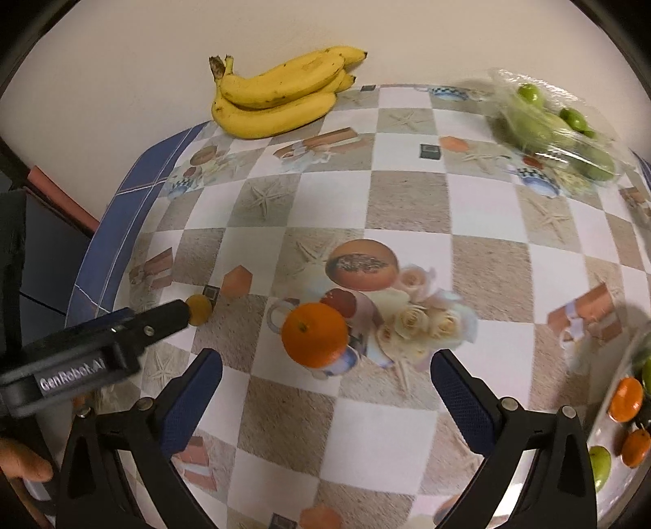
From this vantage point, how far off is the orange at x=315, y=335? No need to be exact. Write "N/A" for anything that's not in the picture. 14 cm
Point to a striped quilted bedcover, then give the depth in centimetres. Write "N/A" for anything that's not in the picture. N/A
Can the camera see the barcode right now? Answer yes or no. no
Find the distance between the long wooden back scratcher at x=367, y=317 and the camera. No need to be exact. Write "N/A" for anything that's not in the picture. N/A
